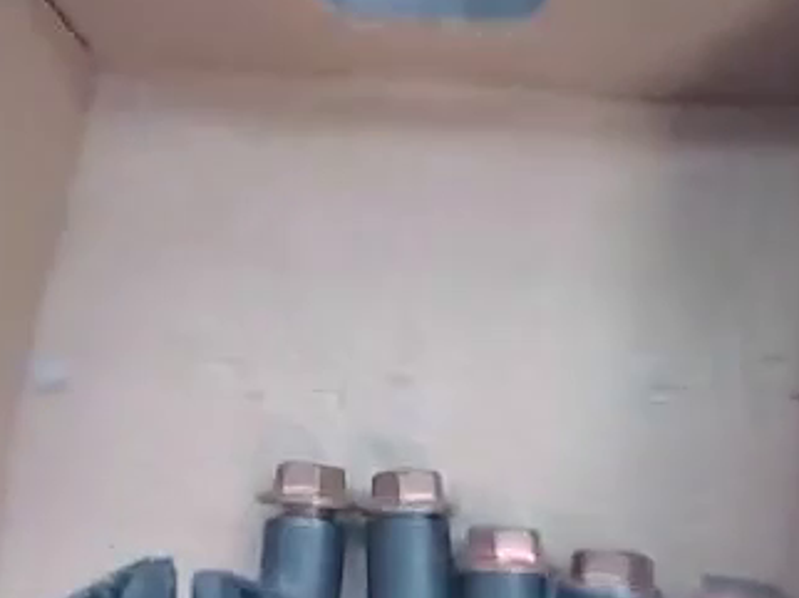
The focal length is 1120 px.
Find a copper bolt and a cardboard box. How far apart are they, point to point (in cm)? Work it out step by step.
Copper bolt: at (303, 487), depth ≈ 24.9 cm
Cardboard box: at (614, 254), depth ≈ 25.4 cm
Gap across the image ≈ 8.8 cm
Depth gap = 25.4 − 24.9 = 0.5 cm
Total distance = √(gap across the image² + depth gap²) = √(8.8² + 0.5²) = 8.8 cm
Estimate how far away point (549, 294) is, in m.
0.257
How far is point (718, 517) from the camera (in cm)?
23.8
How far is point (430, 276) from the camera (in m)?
0.266
